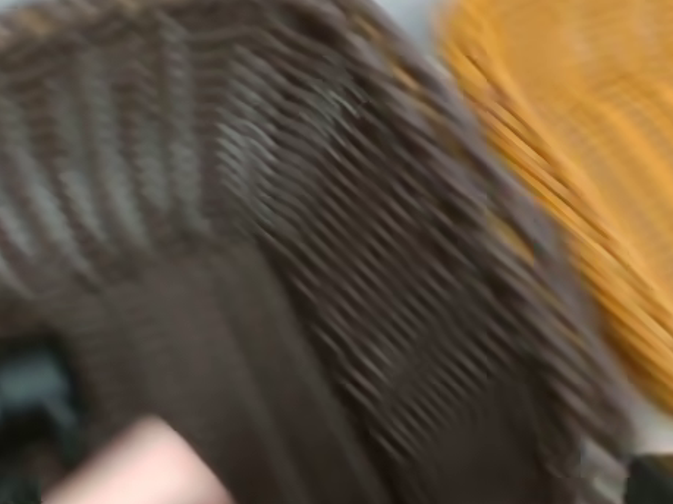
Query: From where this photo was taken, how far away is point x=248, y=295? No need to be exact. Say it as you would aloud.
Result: three hundred seventy-eight millimetres
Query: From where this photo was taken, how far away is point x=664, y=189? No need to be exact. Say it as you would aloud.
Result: four hundred forty-five millimetres
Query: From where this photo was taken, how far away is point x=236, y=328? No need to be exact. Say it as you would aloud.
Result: three hundred seventy-one millimetres
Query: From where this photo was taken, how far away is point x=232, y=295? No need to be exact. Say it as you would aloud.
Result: three hundred seventy-eight millimetres
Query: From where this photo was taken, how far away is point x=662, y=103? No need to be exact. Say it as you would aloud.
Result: four hundred sixty-eight millimetres
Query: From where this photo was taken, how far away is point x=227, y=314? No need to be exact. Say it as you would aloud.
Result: three hundred seventy-three millimetres
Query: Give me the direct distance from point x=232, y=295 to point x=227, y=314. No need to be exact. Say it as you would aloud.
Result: nine millimetres
